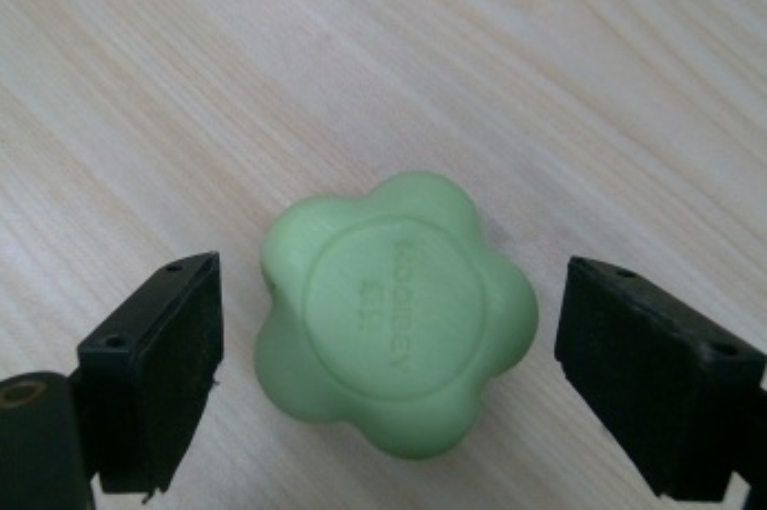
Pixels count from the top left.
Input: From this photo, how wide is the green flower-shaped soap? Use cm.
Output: 6.2 cm
